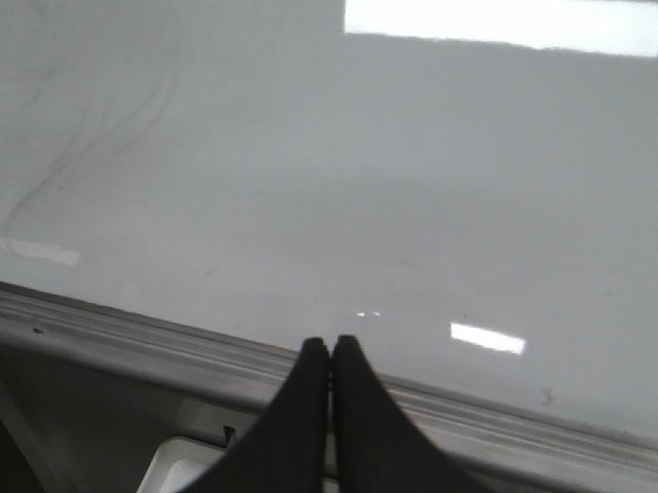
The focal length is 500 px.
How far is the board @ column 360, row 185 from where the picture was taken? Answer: Around 6.7 inches.
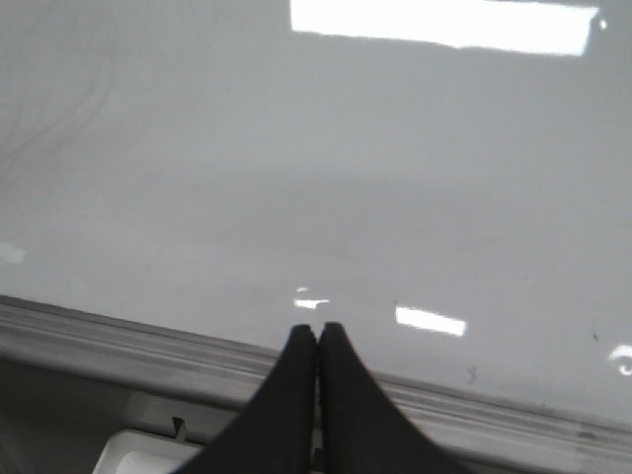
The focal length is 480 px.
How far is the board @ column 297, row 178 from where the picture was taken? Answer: Around 6.7 inches.
